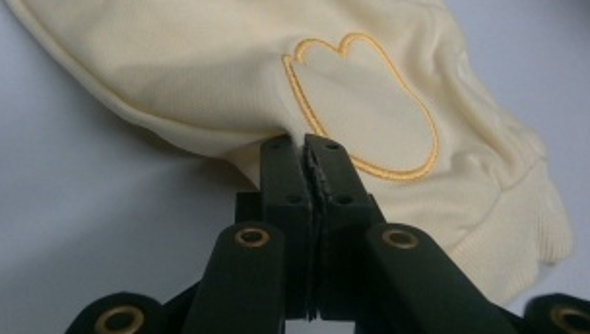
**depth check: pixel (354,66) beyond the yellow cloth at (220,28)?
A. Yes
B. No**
A

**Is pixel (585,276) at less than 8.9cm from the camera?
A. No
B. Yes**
A

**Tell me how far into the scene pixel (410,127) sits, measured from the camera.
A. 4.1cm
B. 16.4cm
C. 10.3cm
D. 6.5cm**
B

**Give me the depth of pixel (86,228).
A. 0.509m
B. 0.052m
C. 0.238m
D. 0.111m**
D

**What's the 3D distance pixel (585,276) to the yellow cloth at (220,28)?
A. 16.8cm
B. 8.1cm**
A

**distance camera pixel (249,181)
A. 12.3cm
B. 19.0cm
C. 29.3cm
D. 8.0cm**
A

